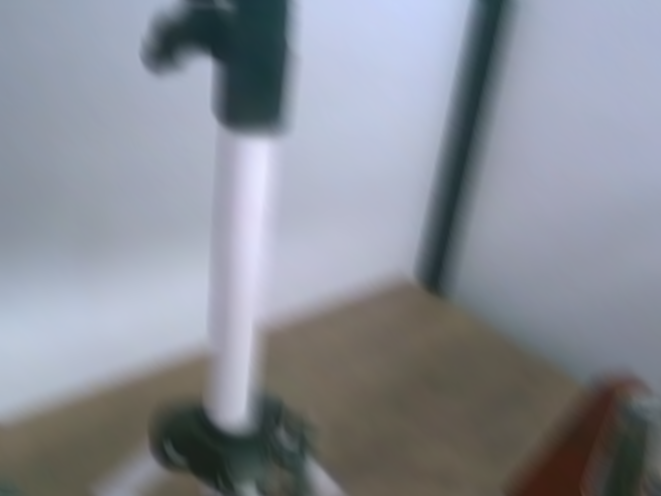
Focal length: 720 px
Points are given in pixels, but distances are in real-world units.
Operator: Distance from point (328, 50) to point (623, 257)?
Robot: 0.410 metres
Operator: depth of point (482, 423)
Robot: 0.752 metres
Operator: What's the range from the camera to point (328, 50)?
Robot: 0.750 metres
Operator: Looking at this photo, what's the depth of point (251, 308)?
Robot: 0.284 metres
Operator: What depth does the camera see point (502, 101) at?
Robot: 0.912 metres
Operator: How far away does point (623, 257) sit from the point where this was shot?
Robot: 0.825 metres
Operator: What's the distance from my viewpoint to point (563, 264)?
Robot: 0.888 metres
